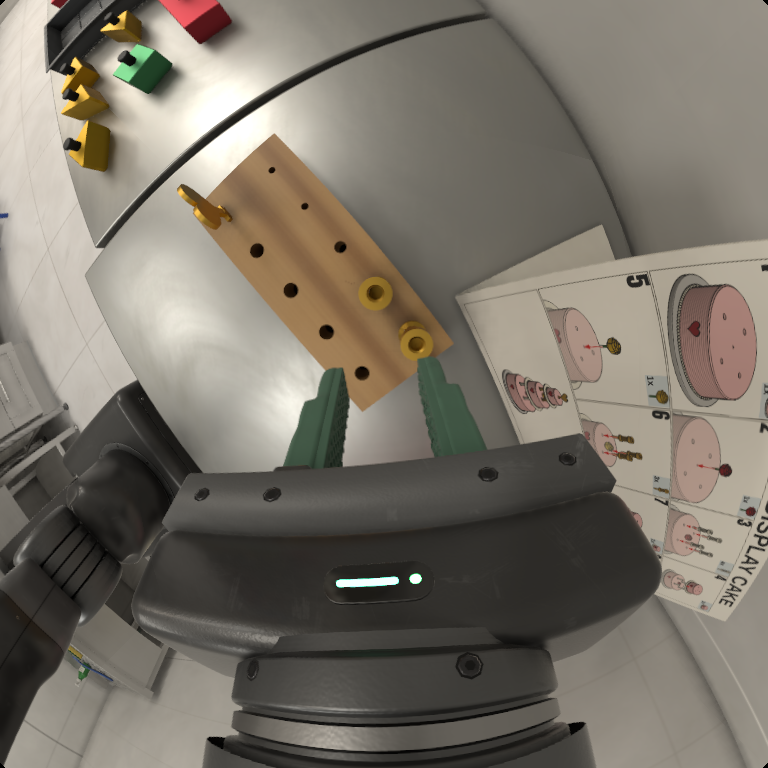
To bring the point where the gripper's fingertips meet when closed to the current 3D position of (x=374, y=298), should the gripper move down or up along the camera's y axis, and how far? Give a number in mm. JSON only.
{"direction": "up", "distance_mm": 61}

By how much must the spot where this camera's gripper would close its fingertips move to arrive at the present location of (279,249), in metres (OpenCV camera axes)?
(-0.088, -0.112, 0.087)

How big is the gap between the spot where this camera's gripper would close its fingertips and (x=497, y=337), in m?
0.162

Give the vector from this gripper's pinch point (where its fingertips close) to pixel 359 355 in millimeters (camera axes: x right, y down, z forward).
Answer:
(-21, -23, 118)

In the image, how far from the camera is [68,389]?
44.97 inches

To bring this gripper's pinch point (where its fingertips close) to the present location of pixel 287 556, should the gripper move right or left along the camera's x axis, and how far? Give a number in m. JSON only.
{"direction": "left", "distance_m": 0.018}

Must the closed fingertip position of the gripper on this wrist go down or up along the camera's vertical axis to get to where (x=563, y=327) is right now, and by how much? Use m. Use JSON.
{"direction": "up", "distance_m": 0.040}

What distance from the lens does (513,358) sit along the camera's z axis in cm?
28.0

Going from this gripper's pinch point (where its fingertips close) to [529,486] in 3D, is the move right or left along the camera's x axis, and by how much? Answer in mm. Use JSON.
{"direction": "right", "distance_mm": 33}

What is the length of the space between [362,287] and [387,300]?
20 mm

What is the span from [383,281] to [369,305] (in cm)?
2.0

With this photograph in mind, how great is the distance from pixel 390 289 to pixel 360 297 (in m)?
0.022

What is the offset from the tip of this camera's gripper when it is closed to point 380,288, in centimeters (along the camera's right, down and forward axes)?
(-0.2, -6.6, 6.0)

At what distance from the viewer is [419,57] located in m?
0.212

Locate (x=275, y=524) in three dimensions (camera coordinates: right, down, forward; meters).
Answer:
(-0.023, 0.030, 0.063)

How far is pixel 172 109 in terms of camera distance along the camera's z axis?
220 mm

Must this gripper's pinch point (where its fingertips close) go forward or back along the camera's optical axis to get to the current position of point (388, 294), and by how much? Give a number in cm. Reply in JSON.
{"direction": "forward", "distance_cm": 6.0}

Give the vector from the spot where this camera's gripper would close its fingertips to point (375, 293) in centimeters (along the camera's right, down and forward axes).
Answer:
(-0.5, -6.5, 7.0)

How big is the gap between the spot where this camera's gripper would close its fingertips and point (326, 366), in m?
0.132

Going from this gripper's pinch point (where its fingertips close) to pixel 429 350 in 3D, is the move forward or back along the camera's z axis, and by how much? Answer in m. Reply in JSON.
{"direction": "forward", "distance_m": 0.073}
